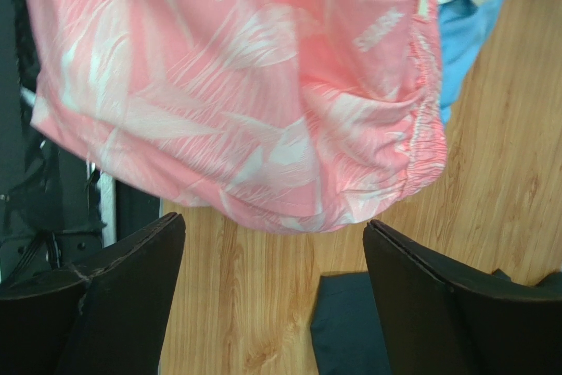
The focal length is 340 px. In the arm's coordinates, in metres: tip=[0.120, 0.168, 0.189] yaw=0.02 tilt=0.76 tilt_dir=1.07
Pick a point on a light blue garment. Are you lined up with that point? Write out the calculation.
Light blue garment: at (466, 20)
Spot straight below the gripper: (195, 164)
Error right in the picture: about 0.184 m
Error up in the picture: about 0.113 m
Picture right, in the arm's axes = (cos(yaw), sin(yaw)) = (cos(0.02), sin(0.02)) = (1.000, 0.020)
Picture up, in the arm's axes = (-sin(yaw), cos(yaw)) = (-0.020, 1.000)
Move = error right * picture right + error up * picture up = 0.184 * (1.000, 0.020) + 0.113 * (-0.020, 1.000) = (0.182, 0.117) m
New position = tip + move = (0.120, 0.168) + (0.182, 0.117) = (0.302, 0.285) m
Distance to move = sqrt(0.182^2 + 0.117^2) = 0.216 m
Lined up (within 0.02 m)? 0.216 >= 0.02, so no
